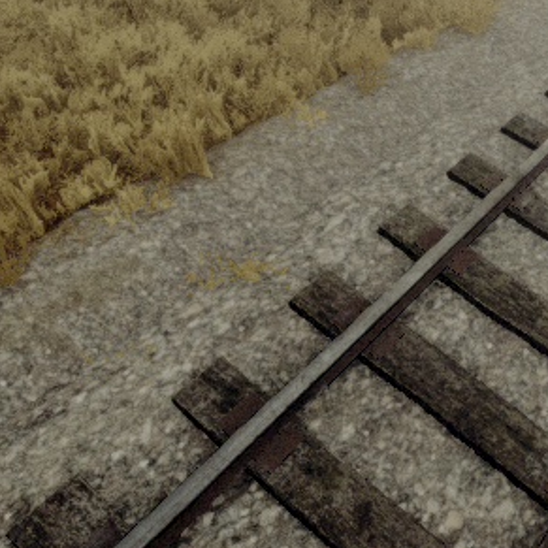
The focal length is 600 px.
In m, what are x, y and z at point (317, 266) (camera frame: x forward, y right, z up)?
(4.14, 0.30, 0.04)

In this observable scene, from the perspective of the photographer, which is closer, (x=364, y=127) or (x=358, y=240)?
(x=358, y=240)

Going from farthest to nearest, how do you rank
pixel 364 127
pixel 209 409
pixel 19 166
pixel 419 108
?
1. pixel 419 108
2. pixel 364 127
3. pixel 19 166
4. pixel 209 409

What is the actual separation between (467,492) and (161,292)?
7.29 ft

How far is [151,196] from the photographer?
4685mm

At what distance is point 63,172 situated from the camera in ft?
17.5

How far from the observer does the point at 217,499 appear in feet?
9.79

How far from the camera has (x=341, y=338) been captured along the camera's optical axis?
348cm

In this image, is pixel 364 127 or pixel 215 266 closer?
pixel 215 266

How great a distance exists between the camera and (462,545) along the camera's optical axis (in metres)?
3.03

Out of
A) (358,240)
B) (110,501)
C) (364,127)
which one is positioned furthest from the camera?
(364,127)

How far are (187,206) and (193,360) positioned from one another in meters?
1.46

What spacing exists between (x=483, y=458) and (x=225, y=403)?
59.3 inches

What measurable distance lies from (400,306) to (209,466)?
171 cm

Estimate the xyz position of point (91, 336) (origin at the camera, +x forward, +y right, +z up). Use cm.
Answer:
(366, -110, -38)

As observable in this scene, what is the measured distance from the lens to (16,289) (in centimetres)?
385

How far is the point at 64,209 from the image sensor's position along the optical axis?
15.3 ft

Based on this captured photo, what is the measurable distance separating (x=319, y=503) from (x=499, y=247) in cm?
258

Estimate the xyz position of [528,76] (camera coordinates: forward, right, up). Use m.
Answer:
(6.53, 2.76, 2.12)

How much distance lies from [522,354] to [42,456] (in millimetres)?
2974

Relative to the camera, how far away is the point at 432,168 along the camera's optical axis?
201 inches

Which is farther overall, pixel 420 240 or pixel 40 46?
pixel 40 46

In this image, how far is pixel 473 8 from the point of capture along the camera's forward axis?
6999 millimetres
